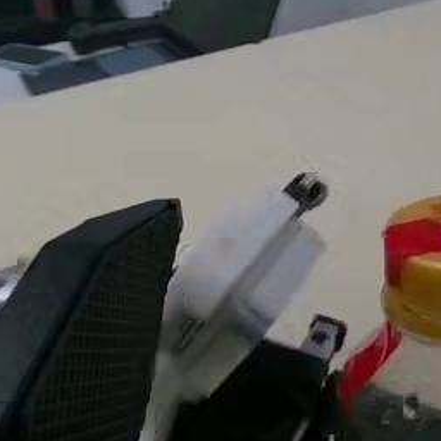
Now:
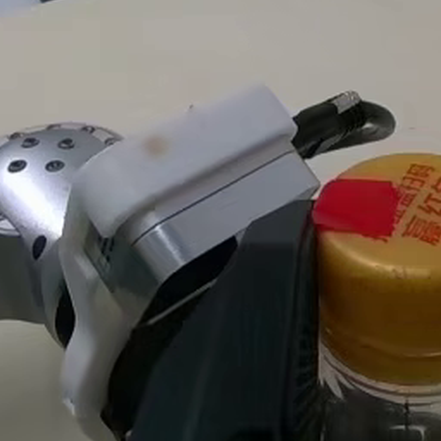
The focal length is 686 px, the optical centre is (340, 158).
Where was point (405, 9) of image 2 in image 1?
[385, 119]
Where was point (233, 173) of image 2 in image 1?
moved
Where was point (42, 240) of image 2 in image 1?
moved
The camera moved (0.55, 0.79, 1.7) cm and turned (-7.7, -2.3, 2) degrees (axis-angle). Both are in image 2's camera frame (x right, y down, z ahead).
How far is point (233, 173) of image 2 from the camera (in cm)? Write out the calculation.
Match in image 1: it moved, so can't triangulate
Depth by eye ≈ 13.0 cm
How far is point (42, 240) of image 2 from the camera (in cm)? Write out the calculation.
Match in image 1: it moved, so can't triangulate
Depth by eye ≈ 19.2 cm
